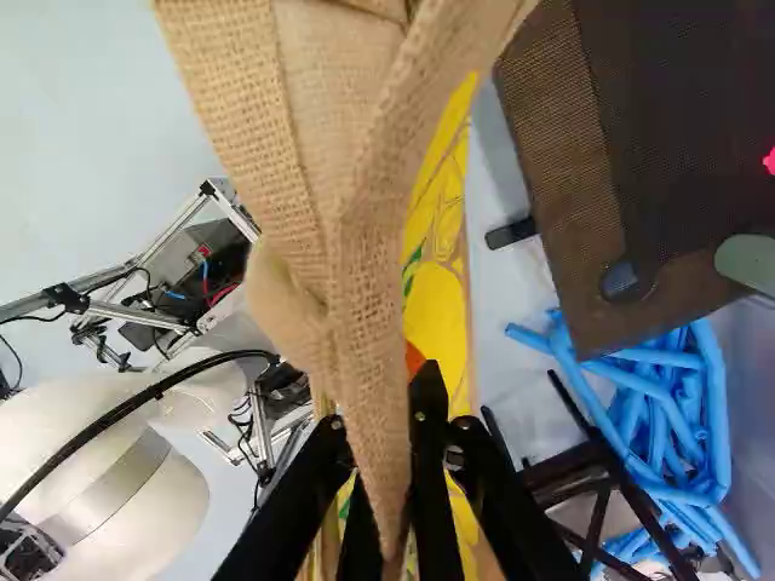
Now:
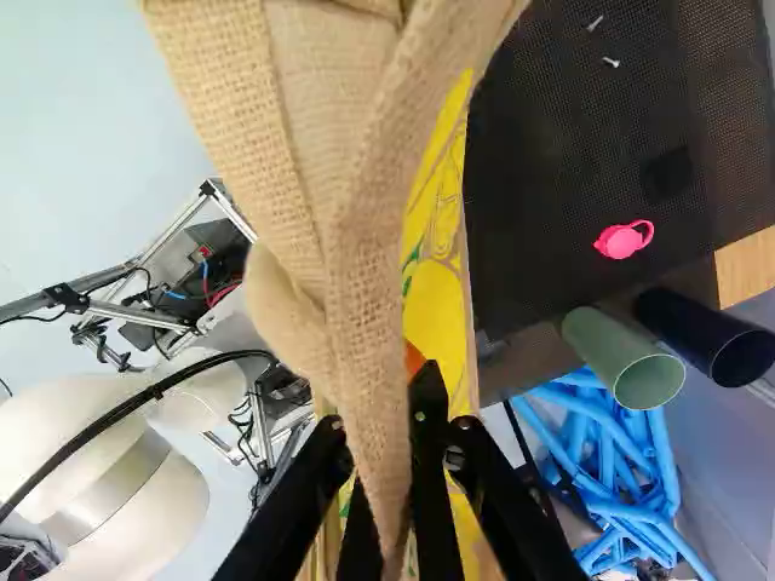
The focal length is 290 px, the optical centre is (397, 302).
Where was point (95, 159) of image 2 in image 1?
[137, 97]
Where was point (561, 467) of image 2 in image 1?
[609, 450]
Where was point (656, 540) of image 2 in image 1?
[702, 525]
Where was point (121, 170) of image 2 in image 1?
[166, 111]
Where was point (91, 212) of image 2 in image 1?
[127, 158]
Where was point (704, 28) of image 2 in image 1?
out of view
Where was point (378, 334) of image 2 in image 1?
moved
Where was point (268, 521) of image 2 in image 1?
on the gripper
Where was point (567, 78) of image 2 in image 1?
out of view
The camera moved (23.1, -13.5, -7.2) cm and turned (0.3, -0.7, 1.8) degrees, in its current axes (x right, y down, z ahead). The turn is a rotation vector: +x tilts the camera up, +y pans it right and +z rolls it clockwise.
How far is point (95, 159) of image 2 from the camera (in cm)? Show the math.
In image 1: (137, 97)
Lens distortion: too large to triangulate
Depth ≈ 107.0 cm
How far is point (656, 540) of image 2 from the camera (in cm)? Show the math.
In image 1: (702, 525)
Lens distortion: too large to triangulate
Depth ≈ 130.7 cm
